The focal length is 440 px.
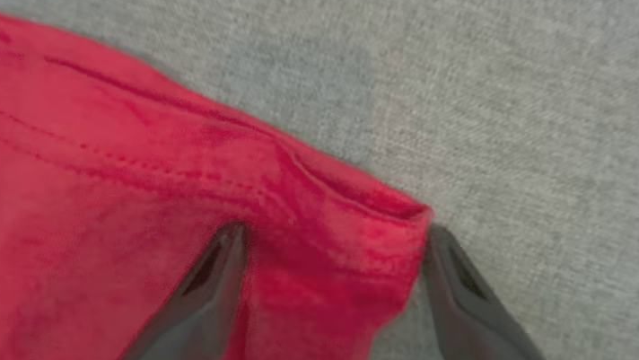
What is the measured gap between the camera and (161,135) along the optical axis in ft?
0.355

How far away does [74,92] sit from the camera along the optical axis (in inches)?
4.25

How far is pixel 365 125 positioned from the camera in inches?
4.29

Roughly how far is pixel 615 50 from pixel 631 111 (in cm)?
1.5

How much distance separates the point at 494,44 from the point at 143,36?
91mm

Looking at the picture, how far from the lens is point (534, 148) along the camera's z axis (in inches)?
4.31

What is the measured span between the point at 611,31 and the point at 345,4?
65 mm

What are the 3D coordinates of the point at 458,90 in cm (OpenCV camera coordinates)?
(3.4, -2.2, 11.0)

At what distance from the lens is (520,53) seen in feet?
0.358

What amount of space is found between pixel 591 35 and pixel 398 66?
4.8 centimetres

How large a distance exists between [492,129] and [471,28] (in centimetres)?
2.5

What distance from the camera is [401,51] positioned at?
0.361 feet

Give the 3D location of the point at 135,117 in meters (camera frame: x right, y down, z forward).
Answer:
(-0.046, -0.016, 0.110)

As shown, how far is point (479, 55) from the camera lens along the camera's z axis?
110 mm

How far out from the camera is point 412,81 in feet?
0.361

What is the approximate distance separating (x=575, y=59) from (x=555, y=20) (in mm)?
11

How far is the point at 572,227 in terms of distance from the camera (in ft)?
0.350

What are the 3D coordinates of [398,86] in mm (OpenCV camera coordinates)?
(20, -23, 110)
